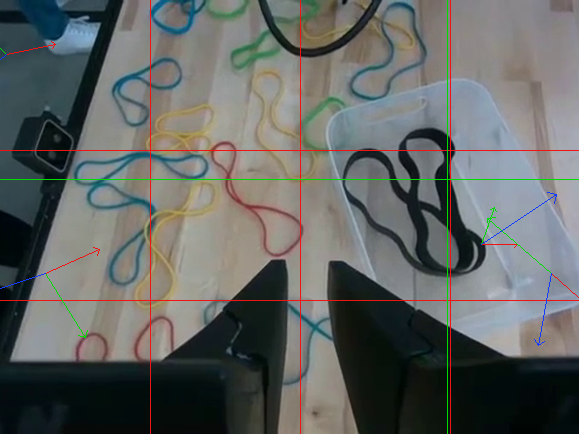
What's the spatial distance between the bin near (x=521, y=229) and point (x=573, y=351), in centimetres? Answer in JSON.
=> {"result_cm": 10.8}
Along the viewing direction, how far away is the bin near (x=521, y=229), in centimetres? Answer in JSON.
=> {"result_cm": 36.4}
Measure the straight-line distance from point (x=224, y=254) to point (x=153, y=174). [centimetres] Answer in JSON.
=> {"result_cm": 11.9}
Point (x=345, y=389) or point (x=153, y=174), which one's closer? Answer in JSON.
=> {"result": "point (x=345, y=389)"}
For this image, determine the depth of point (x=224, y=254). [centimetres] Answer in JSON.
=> {"result_cm": 37.4}
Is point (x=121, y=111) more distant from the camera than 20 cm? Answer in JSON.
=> {"result": true}
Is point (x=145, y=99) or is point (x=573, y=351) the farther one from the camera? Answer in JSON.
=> {"result": "point (x=145, y=99)"}
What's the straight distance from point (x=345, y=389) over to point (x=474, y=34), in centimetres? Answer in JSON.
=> {"result_cm": 39.9}
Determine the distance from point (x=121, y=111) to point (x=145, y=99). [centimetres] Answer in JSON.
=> {"result_cm": 3.0}
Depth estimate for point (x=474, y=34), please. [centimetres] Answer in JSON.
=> {"result_cm": 44.0}
